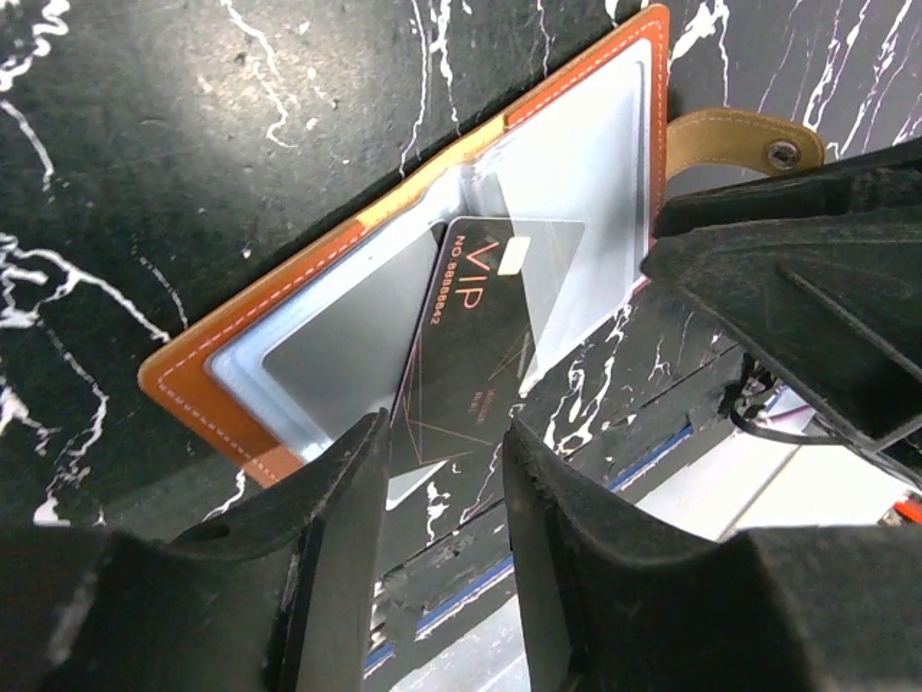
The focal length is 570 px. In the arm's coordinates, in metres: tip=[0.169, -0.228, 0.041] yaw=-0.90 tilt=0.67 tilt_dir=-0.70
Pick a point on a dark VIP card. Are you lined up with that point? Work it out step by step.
Dark VIP card: pixel (471, 353)
Going straight down, the gripper lands at: (408, 386)
Offset right in the image ≈ 0.022 m
Offset up in the image ≈ 0.000 m
Image right, in the arm's axes = (cos(yaw), sin(yaw)) = (cos(-0.90), sin(-0.90)) = (0.622, -0.783)
Image up, in the arm's axes = (-sin(yaw), cos(yaw)) = (0.783, 0.622)
Move = offset right × image right + offset up × image up = 0.022 × (0.622, -0.783) + 0.000 × (0.783, 0.622) = (0.014, -0.017) m
New position = tip + move = (0.169, -0.228) + (0.014, -0.017) = (0.183, -0.245) m
Distance to move = √(0.014² + (-0.017)²) = 0.022 m
Lined up (within 0.02 m)? 0.022 ≥ 0.02, so no
